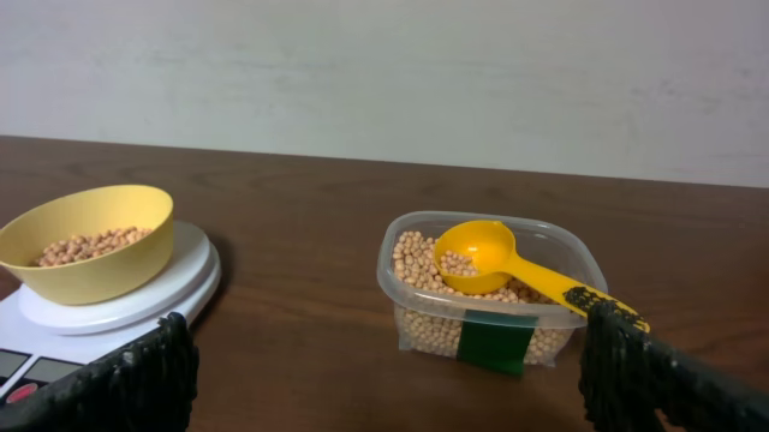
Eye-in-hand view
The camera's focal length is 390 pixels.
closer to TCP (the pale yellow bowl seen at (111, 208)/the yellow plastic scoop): The yellow plastic scoop
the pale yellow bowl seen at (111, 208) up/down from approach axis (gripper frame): Down 67 millimeters
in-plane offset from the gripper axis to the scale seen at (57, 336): Left 232 millimeters, down 124 millimeters
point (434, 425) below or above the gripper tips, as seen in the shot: Below
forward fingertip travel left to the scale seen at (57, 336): 141 millimeters
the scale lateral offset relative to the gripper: Left 232 millimeters
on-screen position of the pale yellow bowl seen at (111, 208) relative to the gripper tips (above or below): Above
